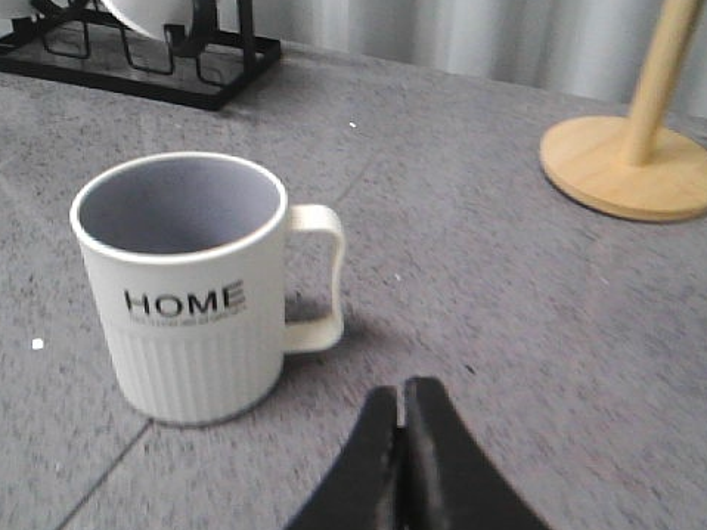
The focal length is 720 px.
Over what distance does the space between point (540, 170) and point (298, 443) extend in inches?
11.41

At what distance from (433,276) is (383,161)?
0.441ft

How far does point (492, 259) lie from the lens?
42.9 centimetres

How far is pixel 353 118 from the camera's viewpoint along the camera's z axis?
0.571 meters

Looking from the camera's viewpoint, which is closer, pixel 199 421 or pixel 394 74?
pixel 199 421

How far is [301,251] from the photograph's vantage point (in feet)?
1.410

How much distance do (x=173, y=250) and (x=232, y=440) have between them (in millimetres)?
90

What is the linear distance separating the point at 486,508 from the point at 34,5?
62.2 cm

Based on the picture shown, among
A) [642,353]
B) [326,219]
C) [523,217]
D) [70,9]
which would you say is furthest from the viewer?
[70,9]

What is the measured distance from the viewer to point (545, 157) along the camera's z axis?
50.2 cm

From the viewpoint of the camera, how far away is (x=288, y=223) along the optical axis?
11.81 inches

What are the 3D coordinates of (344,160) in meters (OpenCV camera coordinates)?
(-0.006, -0.075, 0.520)

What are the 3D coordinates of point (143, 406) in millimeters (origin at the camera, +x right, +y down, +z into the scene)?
(-90, 61, 324)

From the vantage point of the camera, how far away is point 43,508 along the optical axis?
295 mm

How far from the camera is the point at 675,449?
12.60 inches

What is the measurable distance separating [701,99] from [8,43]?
0.616 meters

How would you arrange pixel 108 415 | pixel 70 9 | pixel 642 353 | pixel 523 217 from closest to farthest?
pixel 108 415
pixel 642 353
pixel 523 217
pixel 70 9

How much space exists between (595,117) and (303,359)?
32.7 cm

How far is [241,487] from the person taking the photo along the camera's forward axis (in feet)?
0.992

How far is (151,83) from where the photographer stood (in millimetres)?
583

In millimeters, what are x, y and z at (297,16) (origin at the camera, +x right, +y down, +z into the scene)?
(-57, -253, 738)

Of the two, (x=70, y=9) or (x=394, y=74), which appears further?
(x=394, y=74)
